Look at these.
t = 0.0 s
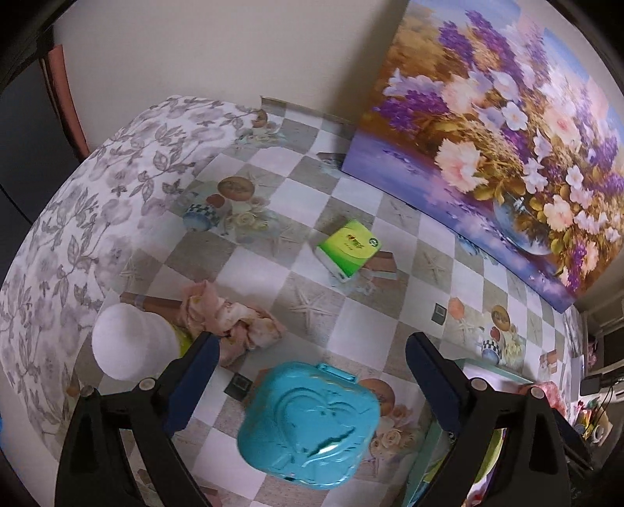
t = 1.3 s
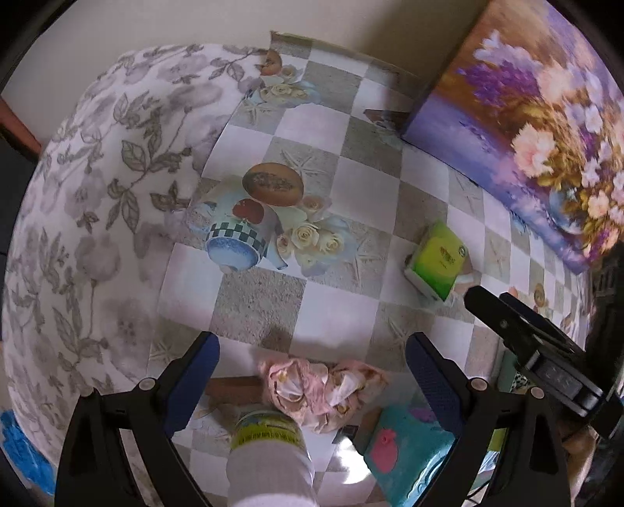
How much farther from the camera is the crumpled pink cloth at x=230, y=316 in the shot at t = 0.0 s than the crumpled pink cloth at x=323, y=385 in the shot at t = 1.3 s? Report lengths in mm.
43 millimetres.

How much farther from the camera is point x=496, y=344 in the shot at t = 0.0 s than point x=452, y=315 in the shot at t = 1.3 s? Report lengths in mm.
40 millimetres.

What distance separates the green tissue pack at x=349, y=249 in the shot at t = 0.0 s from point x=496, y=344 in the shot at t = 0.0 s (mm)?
About 265 millimetres.

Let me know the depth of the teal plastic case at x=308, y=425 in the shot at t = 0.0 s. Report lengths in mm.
About 121 millimetres.

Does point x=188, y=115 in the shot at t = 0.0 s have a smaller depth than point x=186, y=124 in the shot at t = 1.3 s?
No.

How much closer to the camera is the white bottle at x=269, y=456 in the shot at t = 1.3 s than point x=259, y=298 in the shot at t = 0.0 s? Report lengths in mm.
132 millimetres.

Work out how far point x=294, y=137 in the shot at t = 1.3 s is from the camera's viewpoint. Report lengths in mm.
About 206 millimetres.

